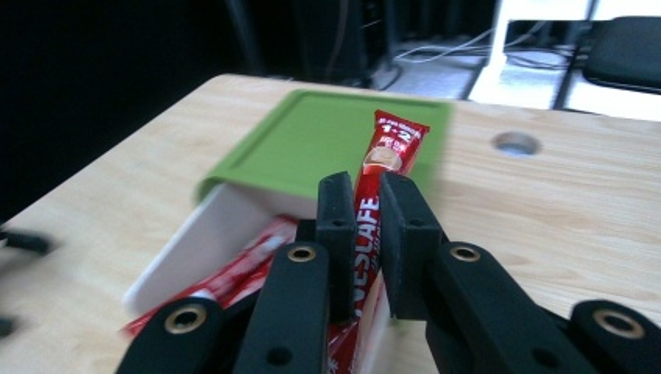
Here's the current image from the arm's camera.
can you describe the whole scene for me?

a black two-jaw gripper is gripping a red stick sachet over a white container with more red packaging inside, and a flat green lid-like piece is right behind it. it's all on a pale wooden table with a round hole in the top. in the background there are some cables on the floor and part of a dark seat.

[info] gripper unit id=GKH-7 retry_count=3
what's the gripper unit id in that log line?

it's GKH-7

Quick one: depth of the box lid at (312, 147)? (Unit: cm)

24.2 centimeters

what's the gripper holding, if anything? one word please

sachet

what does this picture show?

a black robot gripper holding a red stick packet above an open white container on a light wooden table.

